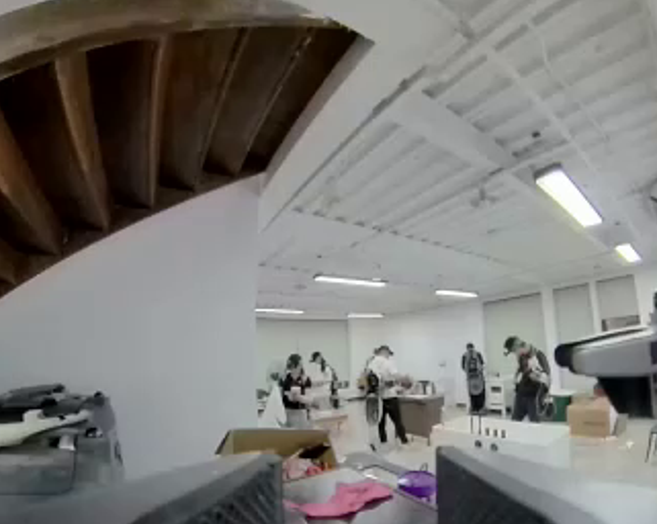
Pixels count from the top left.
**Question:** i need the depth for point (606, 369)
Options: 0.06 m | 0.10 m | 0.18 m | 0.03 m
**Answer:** 0.18 m

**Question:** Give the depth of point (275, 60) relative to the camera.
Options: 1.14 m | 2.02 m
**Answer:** 1.14 m

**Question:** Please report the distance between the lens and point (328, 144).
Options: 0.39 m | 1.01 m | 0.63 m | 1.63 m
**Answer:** 1.63 m

